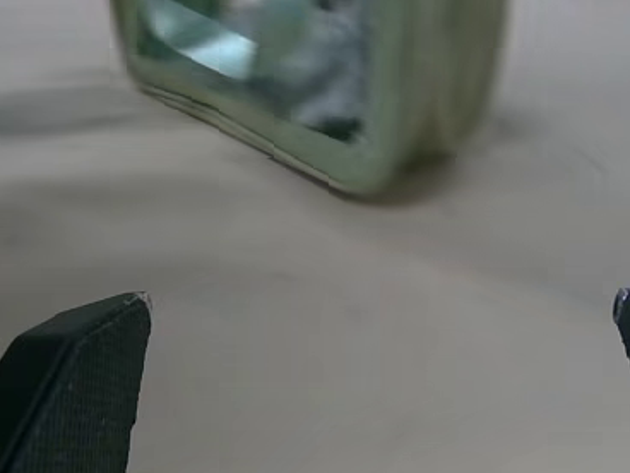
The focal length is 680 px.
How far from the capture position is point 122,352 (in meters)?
0.09

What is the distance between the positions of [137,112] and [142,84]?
3.5cm

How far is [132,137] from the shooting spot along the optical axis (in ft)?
1.33

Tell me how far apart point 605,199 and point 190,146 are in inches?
9.09

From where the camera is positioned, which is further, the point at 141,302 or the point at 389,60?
the point at 389,60

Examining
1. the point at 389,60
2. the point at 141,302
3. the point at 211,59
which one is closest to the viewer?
the point at 141,302

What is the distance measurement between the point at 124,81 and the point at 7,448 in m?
0.44

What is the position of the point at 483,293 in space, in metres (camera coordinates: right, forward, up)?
(0.073, 0.289, -0.024)

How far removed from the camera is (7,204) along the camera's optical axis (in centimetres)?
34.3

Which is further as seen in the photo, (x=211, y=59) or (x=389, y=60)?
(x=211, y=59)

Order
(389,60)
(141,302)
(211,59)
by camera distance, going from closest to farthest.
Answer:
(141,302), (389,60), (211,59)

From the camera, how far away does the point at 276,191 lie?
35.5 centimetres

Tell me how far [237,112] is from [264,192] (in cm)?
6.3

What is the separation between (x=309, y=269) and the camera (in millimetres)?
302

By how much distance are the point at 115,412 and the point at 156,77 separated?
385 millimetres

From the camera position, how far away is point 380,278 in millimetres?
296

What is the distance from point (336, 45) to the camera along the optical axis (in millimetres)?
321

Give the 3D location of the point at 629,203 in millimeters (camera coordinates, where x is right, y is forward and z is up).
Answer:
(165, 352, 18)

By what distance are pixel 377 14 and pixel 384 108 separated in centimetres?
4.1

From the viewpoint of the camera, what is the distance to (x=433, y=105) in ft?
1.03

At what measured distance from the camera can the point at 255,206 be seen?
34.3 centimetres

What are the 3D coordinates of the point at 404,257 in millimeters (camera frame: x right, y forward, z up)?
(42, 309, -9)
